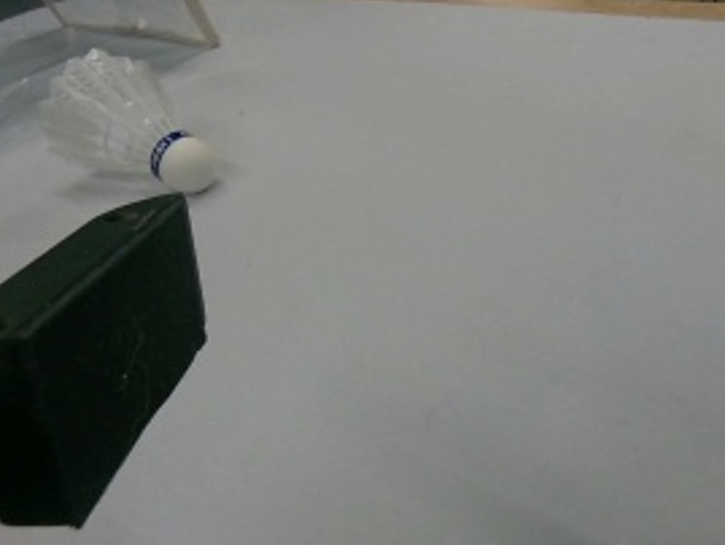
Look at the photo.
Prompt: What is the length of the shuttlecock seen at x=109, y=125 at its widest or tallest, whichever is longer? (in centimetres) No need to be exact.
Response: 8

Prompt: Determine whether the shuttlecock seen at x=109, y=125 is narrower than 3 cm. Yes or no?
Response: No

